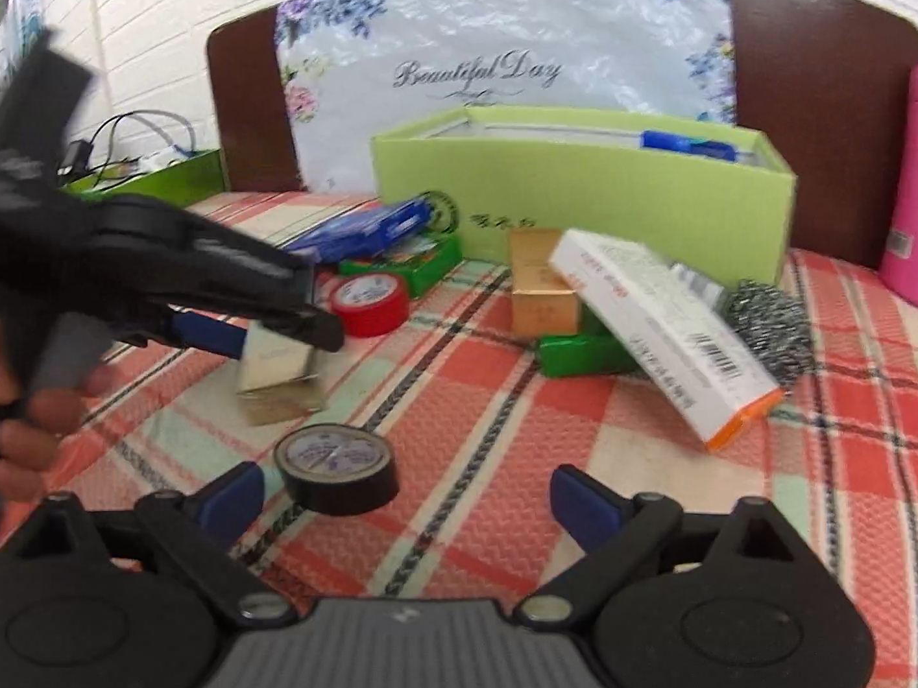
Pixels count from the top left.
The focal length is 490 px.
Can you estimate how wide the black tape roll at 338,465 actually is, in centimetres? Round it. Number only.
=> 4
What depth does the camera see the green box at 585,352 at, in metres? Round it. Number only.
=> 0.21
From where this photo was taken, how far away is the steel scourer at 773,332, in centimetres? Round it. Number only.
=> 18
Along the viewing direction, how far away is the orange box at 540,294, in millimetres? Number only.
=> 207
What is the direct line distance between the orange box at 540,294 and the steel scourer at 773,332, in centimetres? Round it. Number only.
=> 12
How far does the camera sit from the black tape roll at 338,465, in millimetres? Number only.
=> 162
